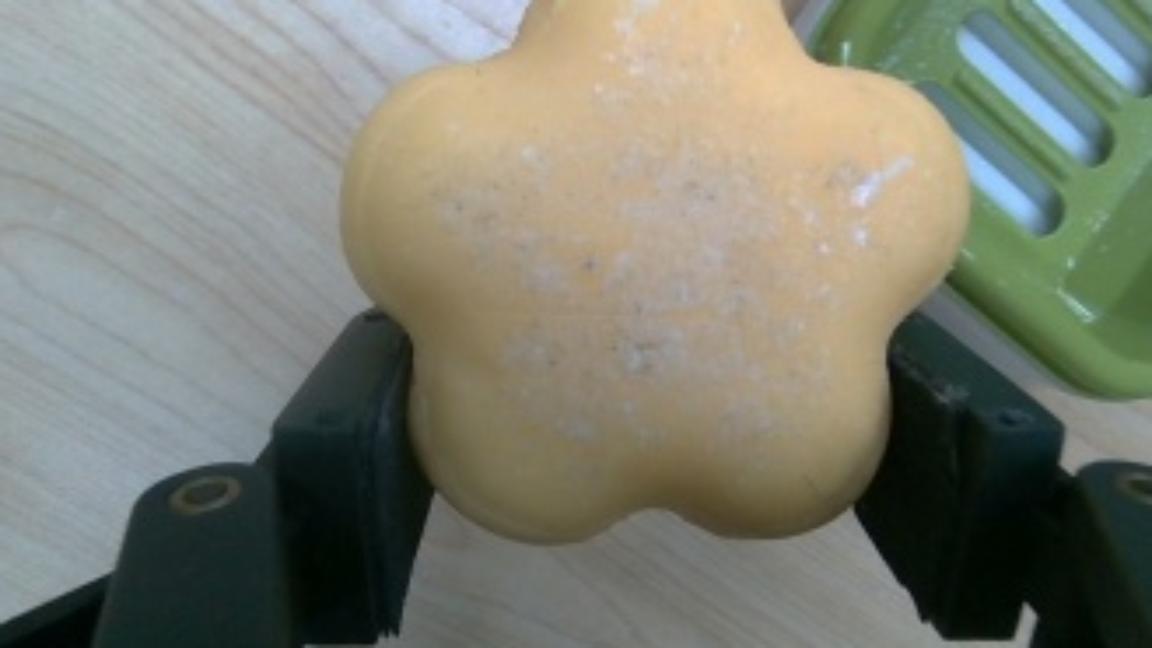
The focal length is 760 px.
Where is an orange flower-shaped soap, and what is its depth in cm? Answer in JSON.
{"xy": [656, 232], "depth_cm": 7.0}
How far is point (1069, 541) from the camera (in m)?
0.067
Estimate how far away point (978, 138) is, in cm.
15.2
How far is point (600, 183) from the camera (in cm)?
7.0
